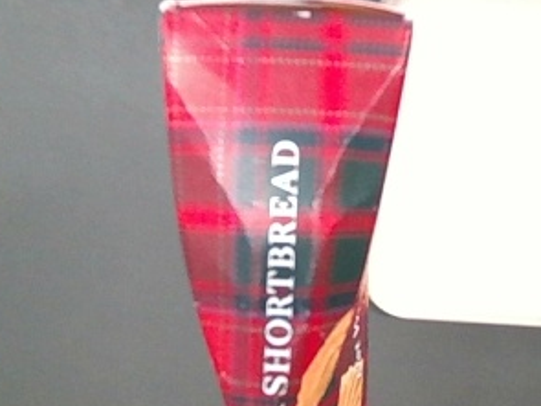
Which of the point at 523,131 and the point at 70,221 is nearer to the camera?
the point at 523,131

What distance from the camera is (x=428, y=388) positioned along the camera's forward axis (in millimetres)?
571

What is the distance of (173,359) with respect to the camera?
59.5 centimetres

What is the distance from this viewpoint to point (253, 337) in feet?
0.38

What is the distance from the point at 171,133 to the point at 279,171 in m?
0.02

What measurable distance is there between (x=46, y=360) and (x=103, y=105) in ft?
0.72

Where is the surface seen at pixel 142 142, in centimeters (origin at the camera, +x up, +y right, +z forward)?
(4.7, -10.1, 58.0)

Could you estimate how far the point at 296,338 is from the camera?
11.5cm

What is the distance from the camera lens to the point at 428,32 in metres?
0.54

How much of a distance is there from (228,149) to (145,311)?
0.50m

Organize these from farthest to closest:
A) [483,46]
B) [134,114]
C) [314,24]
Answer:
[134,114], [483,46], [314,24]

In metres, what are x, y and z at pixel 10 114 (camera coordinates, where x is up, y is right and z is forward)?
(0.069, -0.207, 0.591)

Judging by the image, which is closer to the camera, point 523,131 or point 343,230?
point 343,230

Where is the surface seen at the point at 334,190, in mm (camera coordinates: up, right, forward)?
(2, 10, 111)

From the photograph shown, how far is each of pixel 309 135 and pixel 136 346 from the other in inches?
20.40

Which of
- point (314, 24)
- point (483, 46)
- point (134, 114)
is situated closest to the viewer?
point (314, 24)

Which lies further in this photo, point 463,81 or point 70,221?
point 70,221

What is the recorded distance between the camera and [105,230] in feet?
1.94

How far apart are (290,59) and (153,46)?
482 millimetres

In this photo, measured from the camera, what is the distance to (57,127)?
0.59 m

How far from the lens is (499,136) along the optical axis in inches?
21.37

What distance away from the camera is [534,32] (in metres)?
0.53

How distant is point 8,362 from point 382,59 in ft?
1.90
